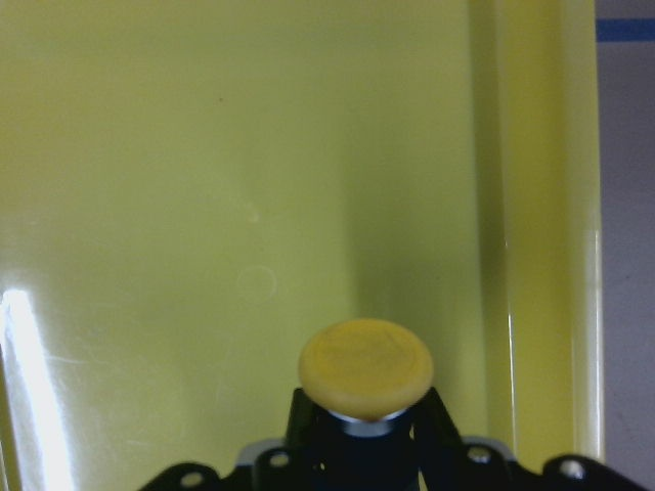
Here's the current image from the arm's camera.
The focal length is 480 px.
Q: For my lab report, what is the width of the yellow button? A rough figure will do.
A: About 0.04 m
